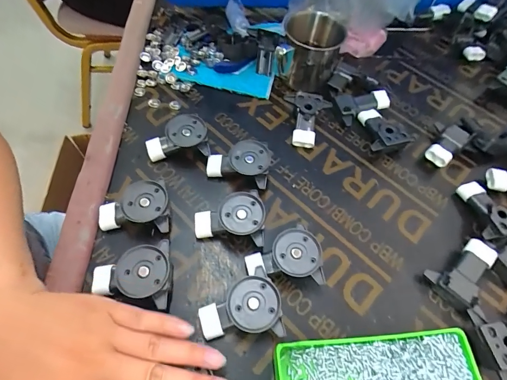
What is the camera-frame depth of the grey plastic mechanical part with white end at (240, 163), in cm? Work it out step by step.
Edge pixels: (208, 155), (268, 170)
True size parallel to the image plane ≈ 6.6 cm
Size in the image = √((268 − 208)² + (170 − 155)²) = 62 px
Focal length ≈ 310 px
Depth = focal length × true size / size in the image = 310 × 6.6 / 62 = 33.0 cm
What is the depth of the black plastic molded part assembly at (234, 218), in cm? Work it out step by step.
Edge pixels: (194, 218), (265, 218)
True size parallel to the image plane ≈ 6.9 cm
Size in the image = 265 − 194 = 71 px
Depth = focal length × true size / size in the image = 310 × 6.9 / 71 = 30.1 cm
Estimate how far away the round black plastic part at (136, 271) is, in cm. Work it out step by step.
Edge pixels: (92, 275), (172, 275)
True size parallel to the image plane ≈ 6.8 cm
Size in the image = 172 − 92 = 80 px
Depth = focal length × true size / size in the image = 310 × 6.8 / 80 = 26.4 cm
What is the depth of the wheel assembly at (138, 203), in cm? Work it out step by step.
Edge pixels: (99, 210), (169, 210)
True size parallel to the image plane ≈ 6.8 cm
Size in the image = 169 − 99 = 70 px
Depth = focal length × true size / size in the image = 310 × 6.8 / 70 = 30.1 cm
